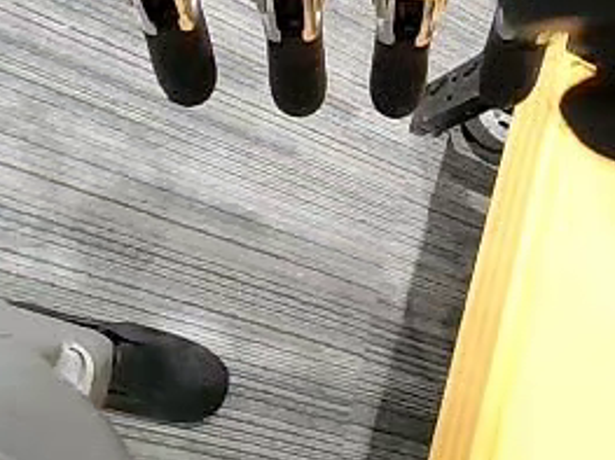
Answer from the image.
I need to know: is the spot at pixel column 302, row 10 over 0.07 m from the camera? yes
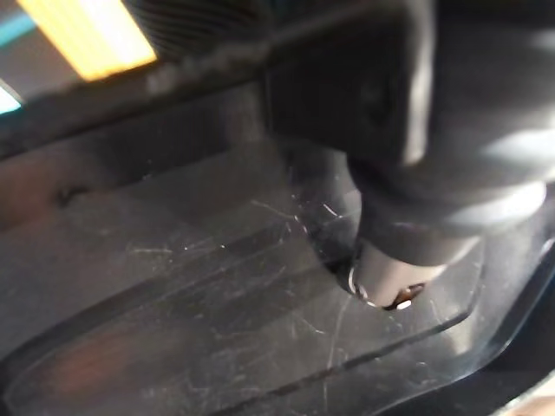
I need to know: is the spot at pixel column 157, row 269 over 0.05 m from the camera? yes
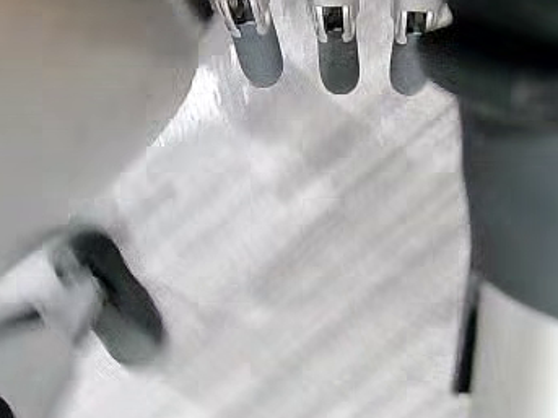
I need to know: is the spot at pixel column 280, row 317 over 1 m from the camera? no
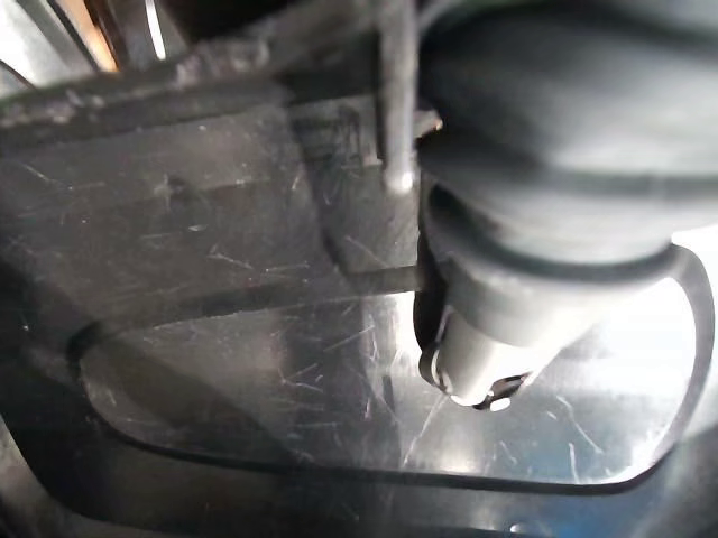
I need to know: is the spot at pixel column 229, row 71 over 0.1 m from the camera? no
